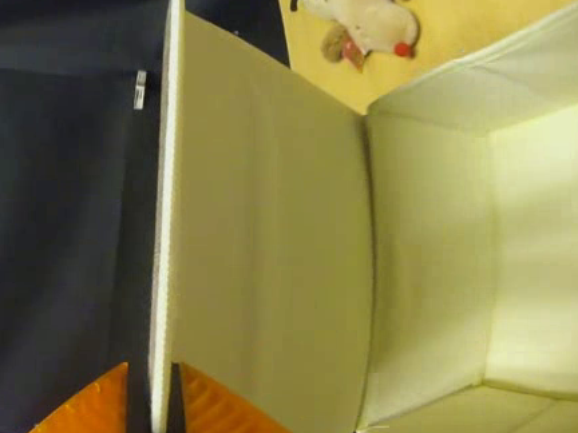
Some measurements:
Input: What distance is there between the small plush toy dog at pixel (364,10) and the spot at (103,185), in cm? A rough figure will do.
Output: It's about 73 cm.
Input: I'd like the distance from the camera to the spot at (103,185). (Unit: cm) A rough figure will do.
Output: 94 cm or so.
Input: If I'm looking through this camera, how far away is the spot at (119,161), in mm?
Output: Looks like 963 mm.
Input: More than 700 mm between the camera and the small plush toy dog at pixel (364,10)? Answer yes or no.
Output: No
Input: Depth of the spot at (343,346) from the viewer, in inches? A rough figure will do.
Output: That's 10 in.
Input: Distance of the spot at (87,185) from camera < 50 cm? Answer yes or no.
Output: No
